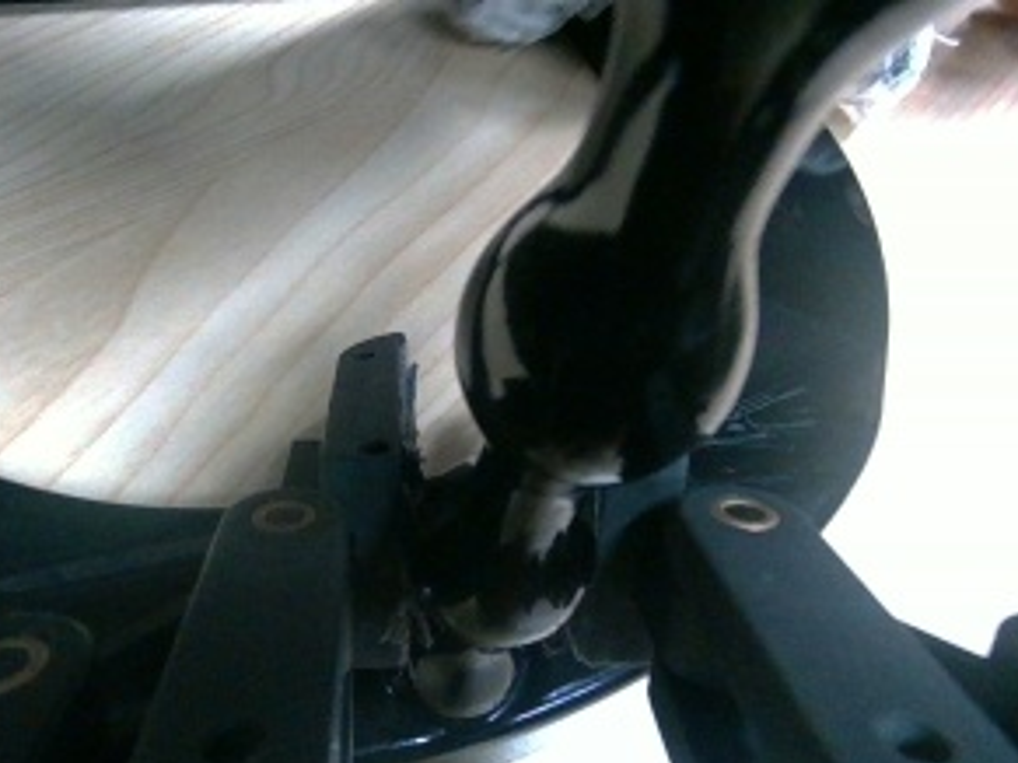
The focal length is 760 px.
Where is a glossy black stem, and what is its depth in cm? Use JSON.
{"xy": [610, 302], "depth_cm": 6.2}
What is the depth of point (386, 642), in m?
0.083
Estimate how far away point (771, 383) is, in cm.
13.8
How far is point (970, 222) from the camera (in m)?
0.179
